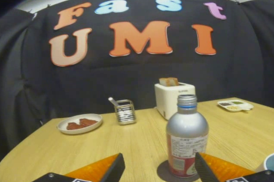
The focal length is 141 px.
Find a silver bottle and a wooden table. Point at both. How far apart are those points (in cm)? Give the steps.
Silver bottle: pixel (186, 135), depth ~ 19.2 cm
Wooden table: pixel (134, 144), depth ~ 36.2 cm
Gap in the image plane ~ 12.1 cm
Depth gap = 36.2 - 19.2 = 17.0 cm
Total distance = sqrt(gap in the image plane**2 + depth gap**2) = sqrt(12.1**2 + 17.0**2) = 20.9 cm
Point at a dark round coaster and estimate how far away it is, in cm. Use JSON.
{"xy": [165, 173], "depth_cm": 23.9}
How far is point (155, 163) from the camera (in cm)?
27.7
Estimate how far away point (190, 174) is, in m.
0.22
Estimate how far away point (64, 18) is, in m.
0.51
